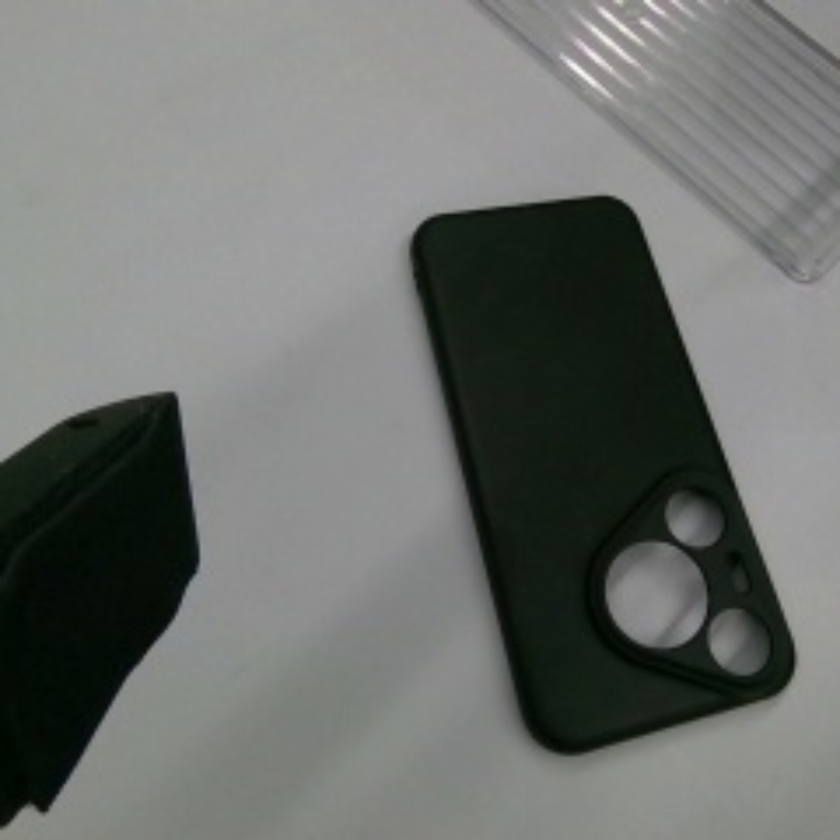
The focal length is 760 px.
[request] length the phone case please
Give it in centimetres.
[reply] 16.1
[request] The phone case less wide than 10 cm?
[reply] yes
